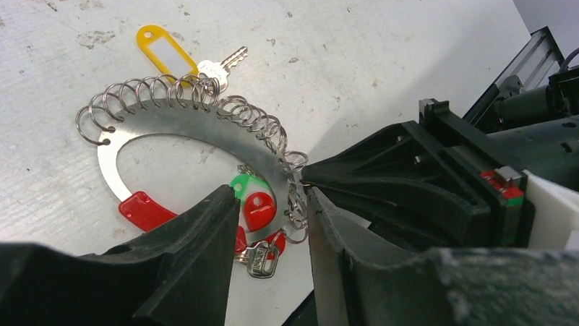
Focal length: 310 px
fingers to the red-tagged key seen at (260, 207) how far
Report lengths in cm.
7.1
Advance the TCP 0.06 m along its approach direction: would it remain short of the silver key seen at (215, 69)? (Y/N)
Y
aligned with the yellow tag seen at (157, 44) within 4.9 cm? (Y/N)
N
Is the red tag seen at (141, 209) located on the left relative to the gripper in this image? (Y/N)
Y
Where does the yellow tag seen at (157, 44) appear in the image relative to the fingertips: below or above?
above
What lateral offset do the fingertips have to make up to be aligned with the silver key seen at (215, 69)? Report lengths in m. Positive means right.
-0.044
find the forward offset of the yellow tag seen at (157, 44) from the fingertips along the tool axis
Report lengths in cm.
11.1
